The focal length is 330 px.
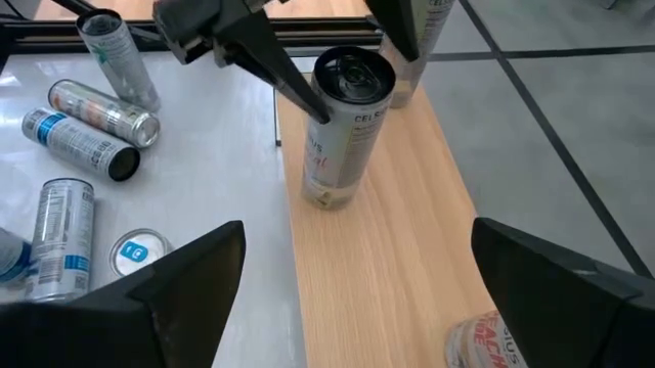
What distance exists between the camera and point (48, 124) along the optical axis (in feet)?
1.513

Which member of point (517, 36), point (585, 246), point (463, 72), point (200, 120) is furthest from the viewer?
point (517, 36)

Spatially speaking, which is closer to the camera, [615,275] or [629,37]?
[615,275]

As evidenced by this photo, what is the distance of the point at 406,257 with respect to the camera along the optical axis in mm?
322

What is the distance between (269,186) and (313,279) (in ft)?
0.786

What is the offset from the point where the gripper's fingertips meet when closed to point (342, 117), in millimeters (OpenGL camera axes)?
(0, 62, -111)

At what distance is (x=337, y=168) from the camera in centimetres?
27.0

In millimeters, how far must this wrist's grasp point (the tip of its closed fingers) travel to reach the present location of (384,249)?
224

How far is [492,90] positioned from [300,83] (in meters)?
1.975

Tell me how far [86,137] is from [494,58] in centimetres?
219.4

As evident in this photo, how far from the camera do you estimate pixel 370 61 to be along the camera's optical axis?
228 millimetres

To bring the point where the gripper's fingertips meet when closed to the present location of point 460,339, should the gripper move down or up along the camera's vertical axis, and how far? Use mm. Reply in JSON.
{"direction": "down", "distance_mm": 105}

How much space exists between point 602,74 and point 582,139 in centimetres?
65.6

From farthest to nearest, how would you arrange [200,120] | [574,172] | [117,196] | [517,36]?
1. [517,36]
2. [574,172]
3. [200,120]
4. [117,196]

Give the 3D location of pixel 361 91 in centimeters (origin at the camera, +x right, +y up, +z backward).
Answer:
(2.3, 5.9, -21.5)

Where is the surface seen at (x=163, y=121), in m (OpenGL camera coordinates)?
(-0.275, 0.103, -0.556)

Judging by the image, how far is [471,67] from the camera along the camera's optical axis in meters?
1.954

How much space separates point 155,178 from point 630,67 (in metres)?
2.825

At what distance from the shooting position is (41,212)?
1.315ft

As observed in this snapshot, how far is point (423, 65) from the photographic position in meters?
0.362

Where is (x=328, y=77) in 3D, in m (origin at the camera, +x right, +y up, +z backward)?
(0.001, 0.069, -0.218)

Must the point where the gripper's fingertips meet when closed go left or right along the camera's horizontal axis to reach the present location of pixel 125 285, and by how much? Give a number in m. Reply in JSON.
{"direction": "left", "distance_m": 0.049}

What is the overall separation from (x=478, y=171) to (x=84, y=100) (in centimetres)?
150.8

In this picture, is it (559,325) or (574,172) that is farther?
(574,172)

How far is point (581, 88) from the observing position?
195.2cm

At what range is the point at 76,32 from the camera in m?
0.620

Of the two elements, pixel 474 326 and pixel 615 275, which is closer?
pixel 615 275
